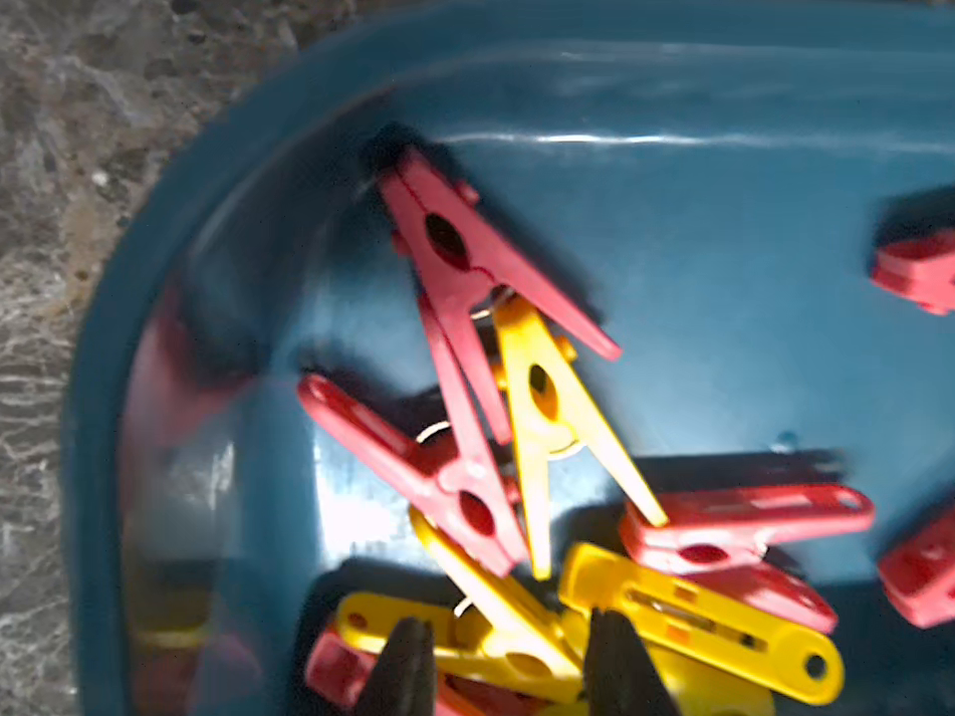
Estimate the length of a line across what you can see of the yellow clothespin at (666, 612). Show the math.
True size ≈ 6.0 cm
Opposite edges: (564, 574), (843, 680)
Size in the image = √((843 - 564)² + (680 - 574)²) = 298 px
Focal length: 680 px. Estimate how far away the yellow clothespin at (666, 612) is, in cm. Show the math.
Distance = focal length × true size / size in the image = 680 × 6.0 / 298 = 13.7 cm
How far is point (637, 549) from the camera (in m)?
0.144
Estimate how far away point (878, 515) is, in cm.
16.4
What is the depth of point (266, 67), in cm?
12.4
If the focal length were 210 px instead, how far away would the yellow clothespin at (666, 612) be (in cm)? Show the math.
Distance = focal length × true size / size in the image = 210 × 6.0 / 298 = 4.2 cm
